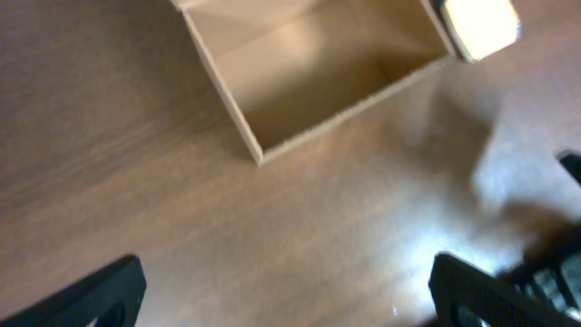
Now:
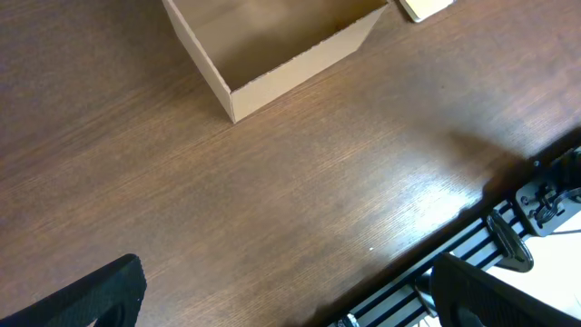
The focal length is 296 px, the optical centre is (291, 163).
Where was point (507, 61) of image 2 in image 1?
[565, 110]
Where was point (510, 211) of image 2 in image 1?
[553, 282]
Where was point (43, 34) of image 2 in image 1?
[54, 50]
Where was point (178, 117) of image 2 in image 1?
[197, 154]
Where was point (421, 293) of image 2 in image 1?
out of view
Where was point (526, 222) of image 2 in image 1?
[570, 297]
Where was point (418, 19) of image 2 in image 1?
[472, 60]
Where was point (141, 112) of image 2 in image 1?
[157, 145]
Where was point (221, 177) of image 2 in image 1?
[241, 224]
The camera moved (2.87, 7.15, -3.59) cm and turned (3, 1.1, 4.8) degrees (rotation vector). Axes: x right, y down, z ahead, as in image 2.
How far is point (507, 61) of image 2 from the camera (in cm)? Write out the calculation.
In image 1: (565, 110)
Lens distortion: small
With the camera's turn undone = (565, 110) rotated by (-3, -1.1, -4.8) degrees = (547, 105)
Shift in y = 105 − 61 = 44 px
Pixels from centre = 105 − 163 = -58 px
Depth = (focal length × move down − pixels from centre × move ahead) / shift = (296 × 7.15 − (-58) × (-3.59)) / 44 = (2116.4 − 208.22) / 44 = 1908.18 / 44 = 43.4 cm
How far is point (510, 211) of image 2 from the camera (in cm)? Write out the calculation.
In image 1: (553, 282)
Lens distortion: small
With the camera's turn undone = (553, 282) rotated by (-3, -1.1, -4.8) degrees = (558, 276)
Shift in y = 276 − 211 = 65 px
Pixels from centre = 276 − 163 = 113 px
Depth = (focal length × move down − pixels from centre × move ahead) / shift = (296 × 7.15 − 113 × (-3.59)) / 65 = (2116.4 − (-405.67)) / 65 = 2522.07 / 65 = 38.8 cm
